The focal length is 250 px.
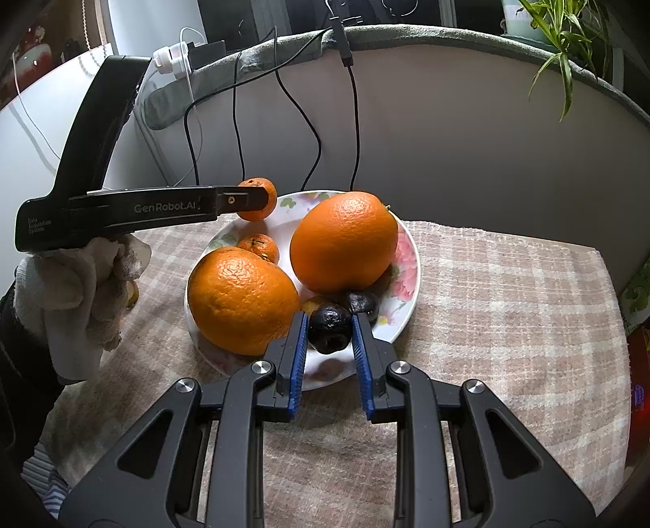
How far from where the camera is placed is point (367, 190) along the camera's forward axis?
0.376 meters

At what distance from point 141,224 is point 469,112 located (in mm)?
340

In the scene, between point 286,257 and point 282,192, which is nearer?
point 286,257

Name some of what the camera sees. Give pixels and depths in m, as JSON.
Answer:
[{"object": "plate", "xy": [406, 284], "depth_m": 0.153}, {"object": "similar dark fruit", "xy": [364, 303], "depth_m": 0.144}]

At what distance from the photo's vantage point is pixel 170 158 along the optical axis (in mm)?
451

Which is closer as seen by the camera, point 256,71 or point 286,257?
point 286,257

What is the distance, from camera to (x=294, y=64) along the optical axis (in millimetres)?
255

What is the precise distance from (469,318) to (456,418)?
115mm

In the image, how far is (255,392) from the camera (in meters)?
0.067

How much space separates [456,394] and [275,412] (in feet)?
0.192

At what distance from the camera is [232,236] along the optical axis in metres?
0.219

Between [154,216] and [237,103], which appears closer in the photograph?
[154,216]

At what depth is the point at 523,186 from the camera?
0.882 feet

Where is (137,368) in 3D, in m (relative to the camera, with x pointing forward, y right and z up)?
(0.165, -0.177, -0.104)

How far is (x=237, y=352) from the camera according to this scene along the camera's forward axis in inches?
4.98

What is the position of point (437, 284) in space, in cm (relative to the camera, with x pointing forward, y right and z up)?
(18.3, 8.6, -2.1)

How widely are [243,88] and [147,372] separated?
382 millimetres

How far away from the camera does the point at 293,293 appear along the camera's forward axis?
0.466 ft
